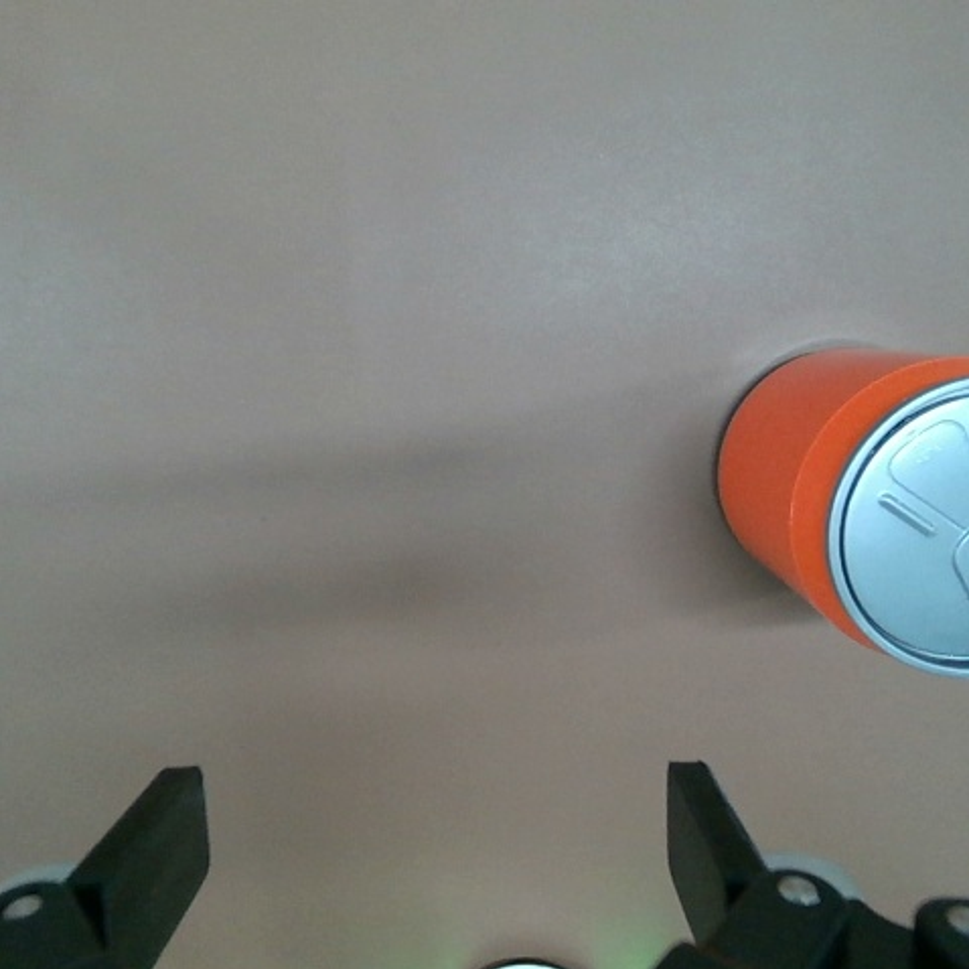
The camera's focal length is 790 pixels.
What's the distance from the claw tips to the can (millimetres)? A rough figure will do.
348 millimetres in a straight line.
